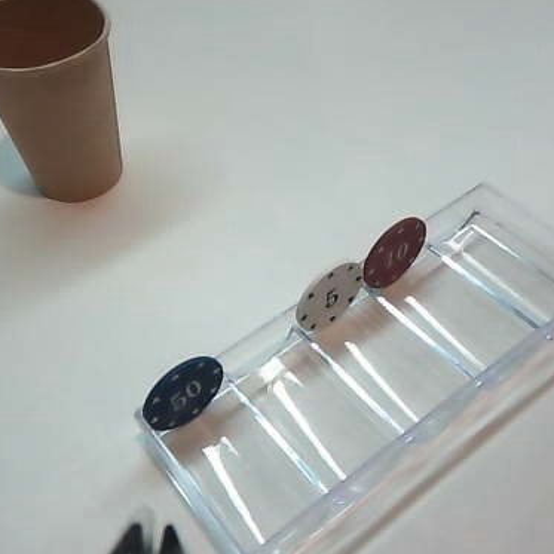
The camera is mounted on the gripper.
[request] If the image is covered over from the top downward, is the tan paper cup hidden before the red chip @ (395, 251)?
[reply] yes
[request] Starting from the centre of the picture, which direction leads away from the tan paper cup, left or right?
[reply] right
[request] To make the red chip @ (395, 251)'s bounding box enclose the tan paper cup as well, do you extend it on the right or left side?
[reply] left
